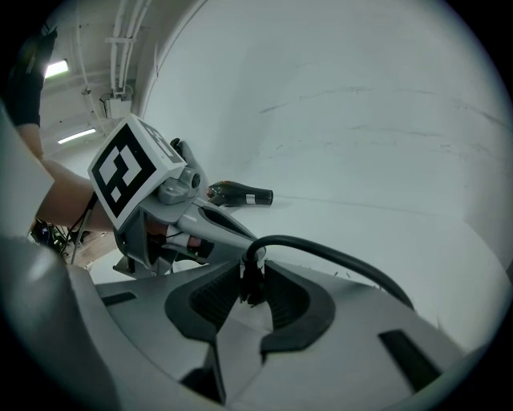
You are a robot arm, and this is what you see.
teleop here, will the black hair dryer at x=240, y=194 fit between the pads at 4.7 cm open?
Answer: no
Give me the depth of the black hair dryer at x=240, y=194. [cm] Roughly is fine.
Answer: 37
